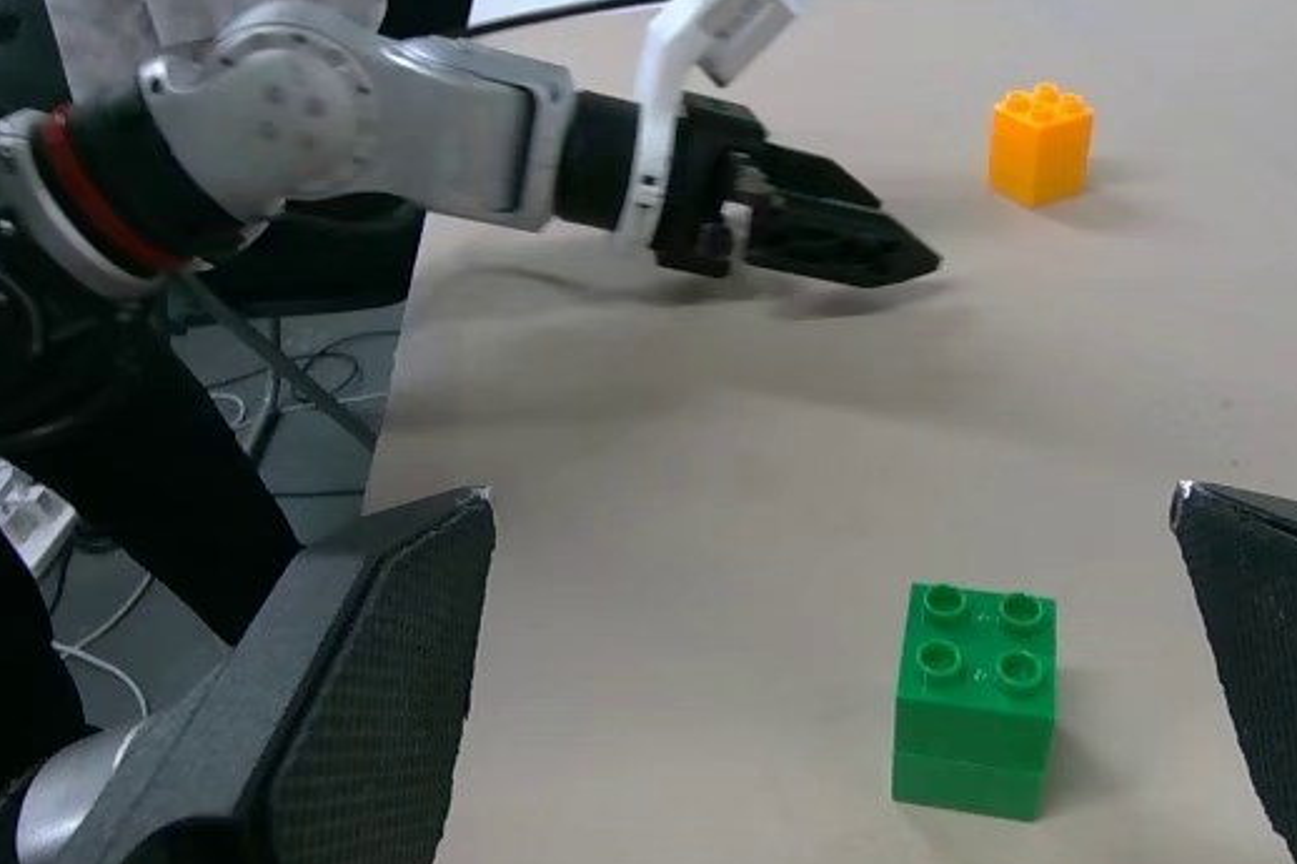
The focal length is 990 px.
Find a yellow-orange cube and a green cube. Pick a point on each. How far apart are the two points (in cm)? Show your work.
Yellow-orange cube: pixel (1040, 126), depth ≈ 40.7 cm
Green cube: pixel (980, 647), depth ≈ 20.3 cm
Offset across the image ≈ 18.5 cm
Depth offset = 40.7 - 20.3 = 20.4 cm
Straight-line distance = sqrt(offset across the image^2 + depth offset^2) = sqrt(18.5^2 + 20.4^2) = 27.5 cm
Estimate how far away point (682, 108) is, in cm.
35.3
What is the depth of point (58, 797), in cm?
30.1
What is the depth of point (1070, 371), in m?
0.325
